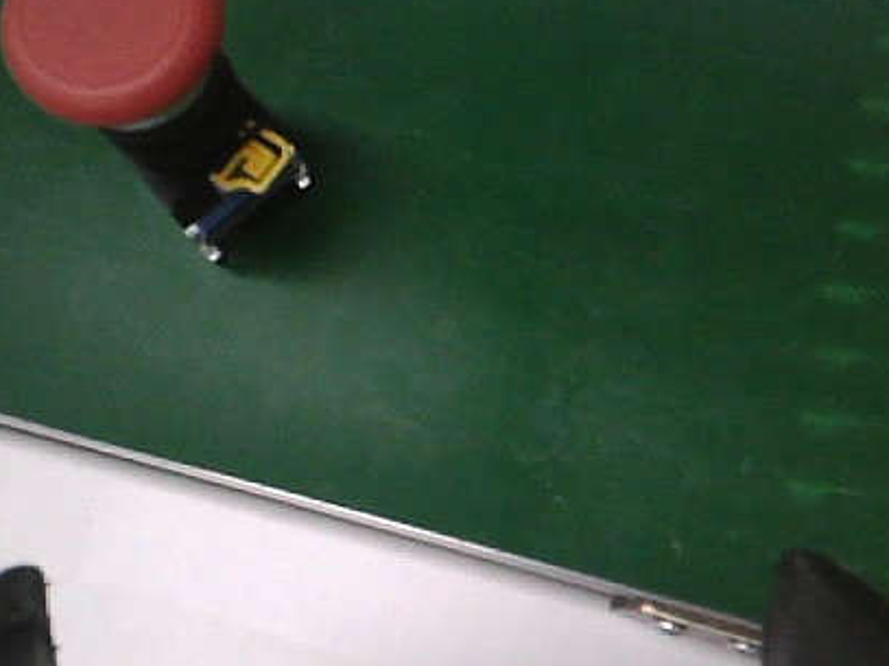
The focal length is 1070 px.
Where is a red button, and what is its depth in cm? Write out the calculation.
Pixel: (114, 7)
Opposite edges: (1, 21), (221, 21)
Size in the image = 221 - 1 = 220 px
Actual size ≈ 3.5 cm
Depth = focal length · actual size / size in the image = 1070 · 3.5 / 220 = 17.0 cm
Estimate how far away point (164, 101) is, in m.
0.17
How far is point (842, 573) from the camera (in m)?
0.11
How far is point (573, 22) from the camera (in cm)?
25.3
